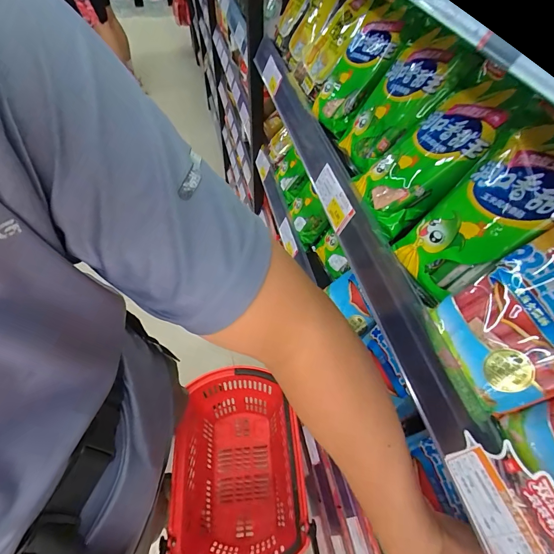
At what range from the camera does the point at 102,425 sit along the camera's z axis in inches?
11.16

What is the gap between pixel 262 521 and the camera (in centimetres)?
100.2

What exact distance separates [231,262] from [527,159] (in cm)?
24.1

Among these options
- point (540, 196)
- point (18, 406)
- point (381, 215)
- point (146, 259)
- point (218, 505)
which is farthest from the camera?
point (218, 505)

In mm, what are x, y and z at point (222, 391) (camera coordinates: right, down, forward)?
(-171, 359, 1046)

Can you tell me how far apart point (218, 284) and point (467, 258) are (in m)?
0.223

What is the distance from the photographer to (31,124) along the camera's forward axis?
0.425ft

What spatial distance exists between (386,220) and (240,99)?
1035 millimetres

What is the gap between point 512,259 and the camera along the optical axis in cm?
25.6

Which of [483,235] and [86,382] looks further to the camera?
[483,235]

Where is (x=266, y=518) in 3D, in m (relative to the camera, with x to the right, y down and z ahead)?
(-0.032, 0.726, 1.005)

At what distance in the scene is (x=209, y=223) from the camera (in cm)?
18.8

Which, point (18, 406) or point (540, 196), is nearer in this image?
point (18, 406)

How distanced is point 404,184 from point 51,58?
1.003 ft

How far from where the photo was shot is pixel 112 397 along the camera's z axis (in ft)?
0.990

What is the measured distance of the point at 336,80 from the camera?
1.569 feet

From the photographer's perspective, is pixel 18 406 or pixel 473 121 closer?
pixel 18 406

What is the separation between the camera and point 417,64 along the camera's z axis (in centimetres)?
36.1

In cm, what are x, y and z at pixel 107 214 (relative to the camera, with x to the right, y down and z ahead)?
(-8.1, -3.0, 16.0)

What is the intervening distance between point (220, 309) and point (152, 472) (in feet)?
0.765

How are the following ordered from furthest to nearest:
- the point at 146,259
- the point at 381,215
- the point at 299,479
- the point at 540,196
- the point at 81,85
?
the point at 299,479, the point at 381,215, the point at 540,196, the point at 146,259, the point at 81,85

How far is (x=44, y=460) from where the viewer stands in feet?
0.753

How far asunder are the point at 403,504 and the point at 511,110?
344 millimetres
